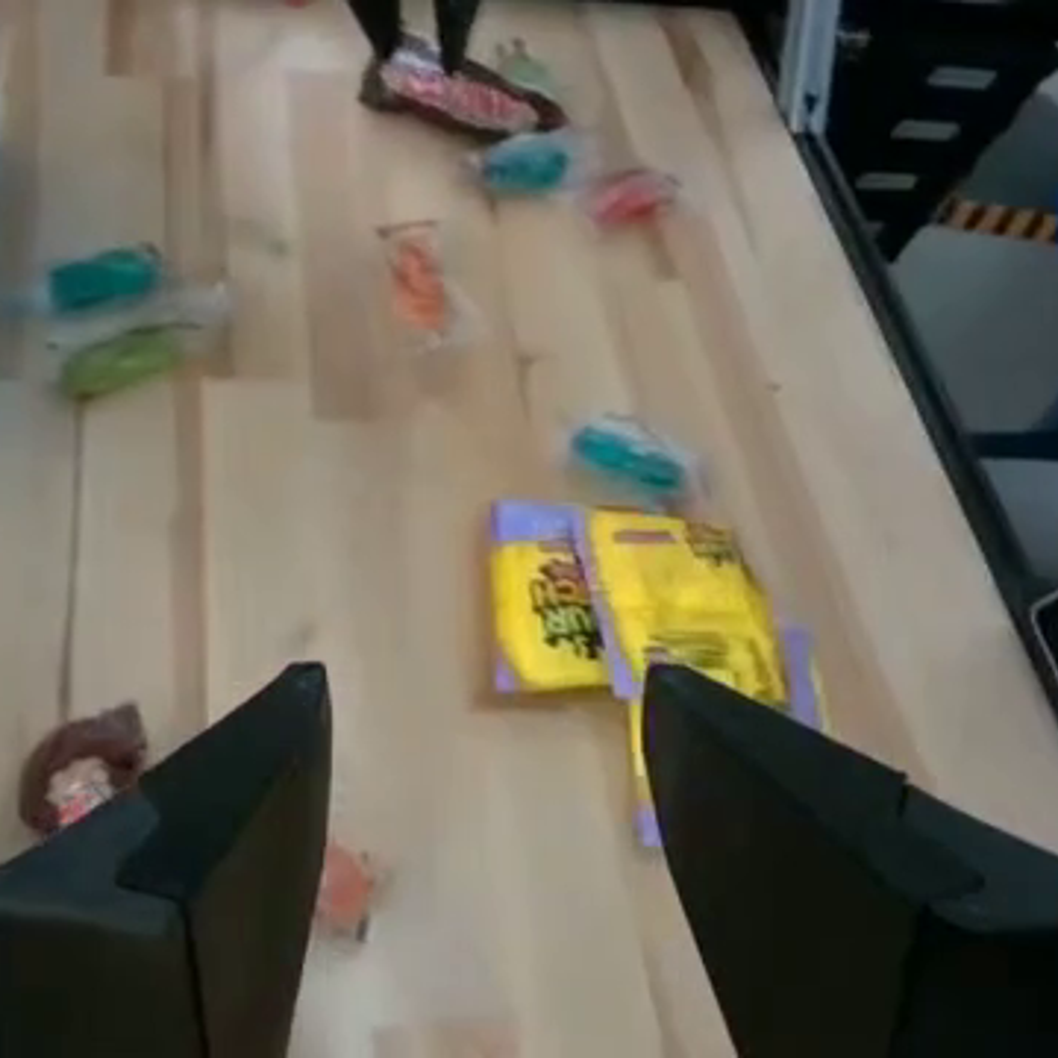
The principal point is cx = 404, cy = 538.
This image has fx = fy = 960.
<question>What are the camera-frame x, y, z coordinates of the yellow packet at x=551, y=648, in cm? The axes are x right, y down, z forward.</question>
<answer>(5.0, 3.8, 32.7)</answer>
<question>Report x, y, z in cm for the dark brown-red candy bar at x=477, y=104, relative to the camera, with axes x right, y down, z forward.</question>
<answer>(3.5, -20.9, 45.7)</answer>
